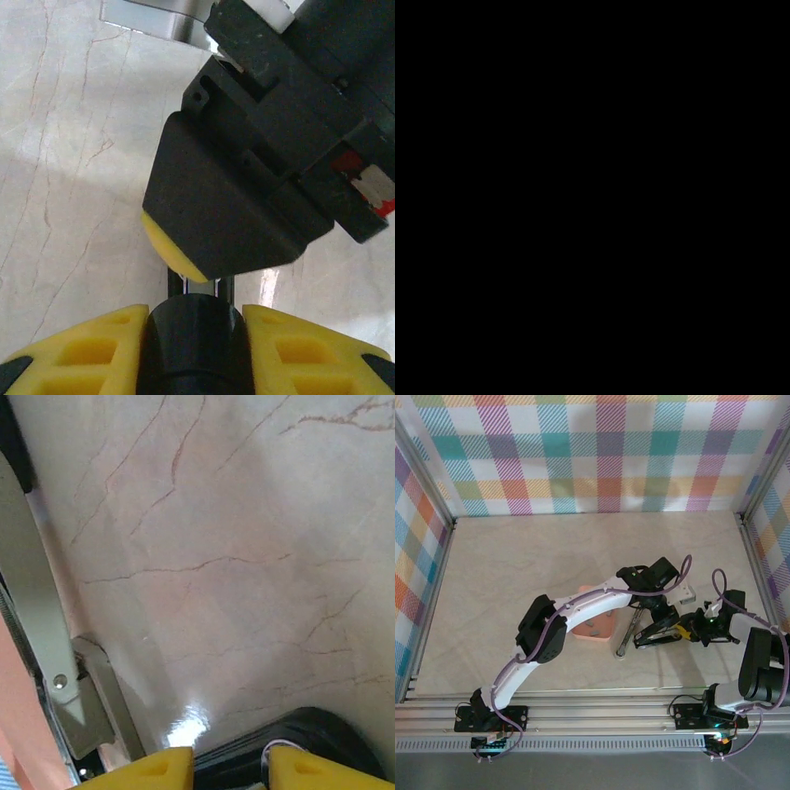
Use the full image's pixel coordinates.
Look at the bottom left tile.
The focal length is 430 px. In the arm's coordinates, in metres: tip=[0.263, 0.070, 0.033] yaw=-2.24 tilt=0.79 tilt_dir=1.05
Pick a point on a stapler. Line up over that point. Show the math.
Stapler: at (24, 582)
Spot straight below the gripper: (287, 720)
Error right in the picture ~ -0.126 m
Error up in the picture ~ -0.003 m
Picture right, in the arm's axes = (cos(yaw), sin(yaw)) = (cos(-2.24), sin(-2.24)) = (-0.620, -0.784)
Picture up, in the arm's axes = (-sin(yaw), cos(yaw)) = (0.784, -0.620)
Move = error right * picture right + error up * picture up = -0.126 * (-0.620, -0.784) + (-0.003) * (0.784, -0.620) = (0.076, 0.101) m
Goal = tip + move = (0.263, 0.070) + (0.076, 0.101) = (0.339, 0.171) m
Length of the move = sqrt(0.076**2 + 0.101**2) = 0.126 m
Lined up to begin with (within 0.02 m)? 0.126 >= 0.02, so no
